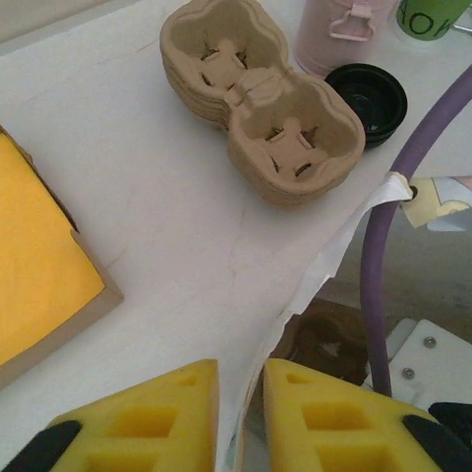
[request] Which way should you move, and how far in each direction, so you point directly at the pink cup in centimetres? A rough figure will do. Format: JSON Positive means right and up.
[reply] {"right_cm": 10, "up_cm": 9}
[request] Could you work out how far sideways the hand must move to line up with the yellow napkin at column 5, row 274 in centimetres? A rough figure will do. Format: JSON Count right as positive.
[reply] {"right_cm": -21}
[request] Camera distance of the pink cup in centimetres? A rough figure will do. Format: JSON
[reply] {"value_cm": 38}
